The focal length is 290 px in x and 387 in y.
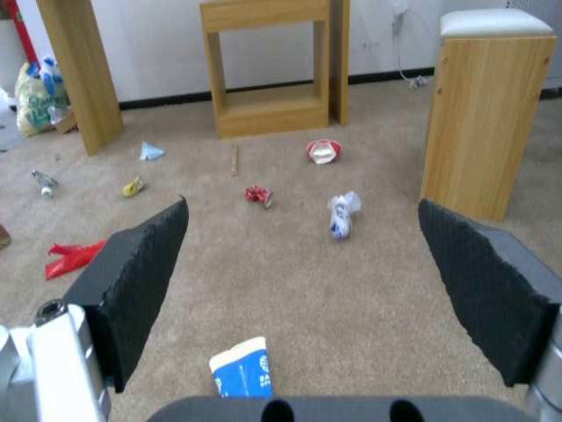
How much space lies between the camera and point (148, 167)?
1.313m

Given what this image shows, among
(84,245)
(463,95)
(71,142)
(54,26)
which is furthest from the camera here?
(71,142)

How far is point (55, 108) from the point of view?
5.759 feet

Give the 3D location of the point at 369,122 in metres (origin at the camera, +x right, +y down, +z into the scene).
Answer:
(0.467, -0.348, 1.481)

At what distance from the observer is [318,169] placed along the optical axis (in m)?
1.162

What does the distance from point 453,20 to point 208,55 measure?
1.000 m

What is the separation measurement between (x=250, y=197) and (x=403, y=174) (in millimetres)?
588

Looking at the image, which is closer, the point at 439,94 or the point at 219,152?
the point at 439,94

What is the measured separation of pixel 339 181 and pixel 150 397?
0.800 meters

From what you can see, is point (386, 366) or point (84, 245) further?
point (84, 245)

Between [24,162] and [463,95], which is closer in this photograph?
[463,95]

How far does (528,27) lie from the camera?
2.263ft

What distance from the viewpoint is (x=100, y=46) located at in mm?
1601

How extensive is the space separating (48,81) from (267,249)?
5.828 ft

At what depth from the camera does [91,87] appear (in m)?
1.481

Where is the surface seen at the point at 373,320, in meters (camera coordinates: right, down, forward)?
(0.211, 0.189, 0.642)

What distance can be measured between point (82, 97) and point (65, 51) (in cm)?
16.6

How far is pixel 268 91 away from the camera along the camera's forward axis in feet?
5.612

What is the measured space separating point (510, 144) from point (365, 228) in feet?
1.369

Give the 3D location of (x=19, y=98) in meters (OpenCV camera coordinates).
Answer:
(-1.624, -0.519, 1.738)

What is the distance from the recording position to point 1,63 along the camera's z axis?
1.997 m

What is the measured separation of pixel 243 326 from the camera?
2.160ft

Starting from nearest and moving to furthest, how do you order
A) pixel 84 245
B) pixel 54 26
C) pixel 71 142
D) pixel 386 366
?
pixel 386 366, pixel 84 245, pixel 54 26, pixel 71 142
